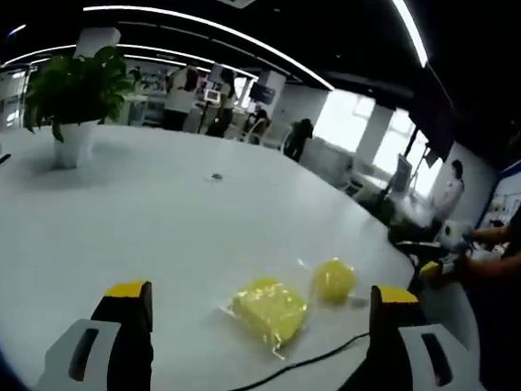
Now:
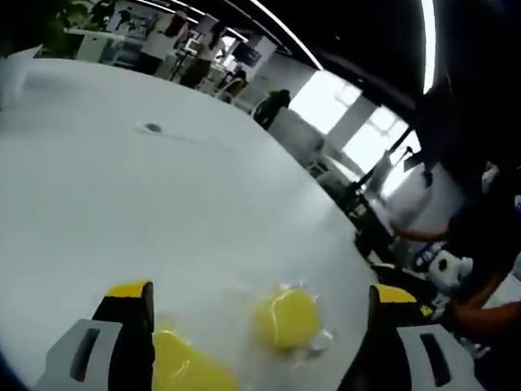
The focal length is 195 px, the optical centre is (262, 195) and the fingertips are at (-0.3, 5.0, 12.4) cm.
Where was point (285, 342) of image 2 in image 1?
[334, 292]
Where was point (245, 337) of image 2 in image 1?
[306, 291]
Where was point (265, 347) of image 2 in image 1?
[318, 298]
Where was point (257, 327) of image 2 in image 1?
[313, 286]
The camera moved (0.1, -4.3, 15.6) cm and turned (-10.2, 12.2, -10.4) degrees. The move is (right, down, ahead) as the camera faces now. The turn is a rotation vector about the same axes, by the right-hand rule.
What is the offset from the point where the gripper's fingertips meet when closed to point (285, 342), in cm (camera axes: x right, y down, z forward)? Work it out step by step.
In image 1: (334, 292)
Lens distortion: too large to triangulate
Depth by eye ≈ 15.7 cm
Right of the camera ≈ 2.4 cm
Down from the camera ≈ 15.2 cm
From the fingertips = (right, down, depth) − fingertips = (2.4, 15.2, 15.7) − (-0.3, 5.0, 12.4) = (2.7, 10.2, 3.3) cm
Between the fingers? no
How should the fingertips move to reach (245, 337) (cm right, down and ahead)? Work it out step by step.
In image 1: (306, 291)
Lens distortion: too large to triangulate
Depth by eye ≈ 17.3 cm
Right of the camera ≈ -1.8 cm
Down from the camera ≈ 15.7 cm
From the fingertips = (right, down, depth) − fingertips = (-1.8, 15.7, 17.3) − (-0.3, 5.0, 12.4) = (-1.5, 10.7, 4.9) cm
Between the fingers? no
